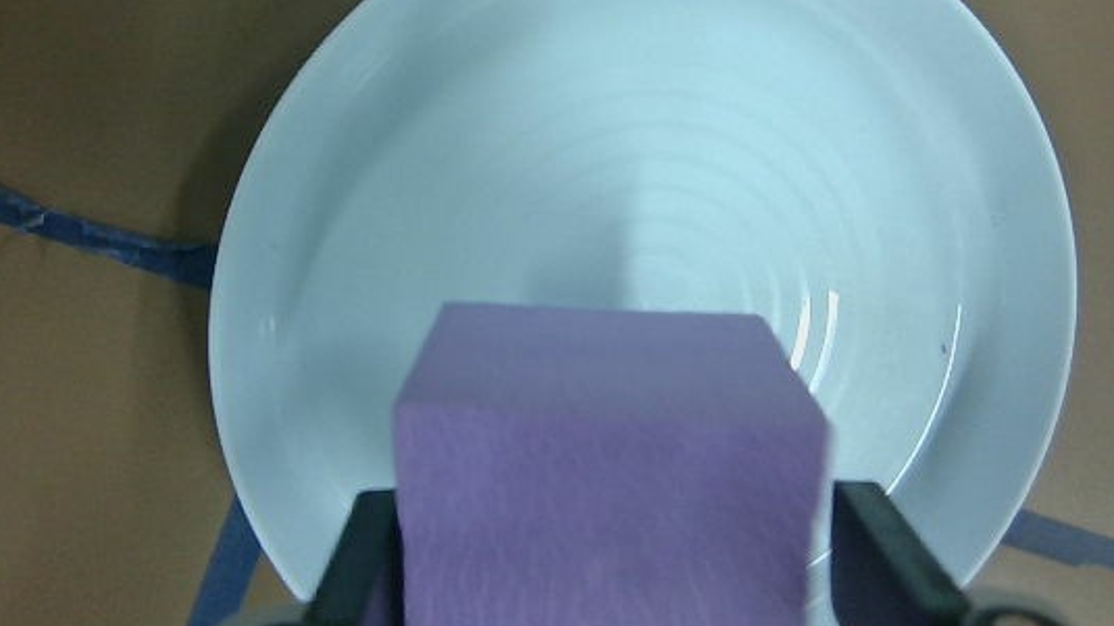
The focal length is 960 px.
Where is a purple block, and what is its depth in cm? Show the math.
Pixel: (604, 493)
Endpoints: (396, 492), (825, 492)
Size in pixels = 825 − 396 = 429 px
Real size ≈ 6.0 cm
Depth = focal length × real size / size in pixels = 960 × 6.0 / 429 = 13.4 cm
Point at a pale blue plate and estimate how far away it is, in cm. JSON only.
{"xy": [706, 181], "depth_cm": 21.6}
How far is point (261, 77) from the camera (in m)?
0.204
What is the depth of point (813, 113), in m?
0.217
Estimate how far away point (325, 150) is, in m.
0.198
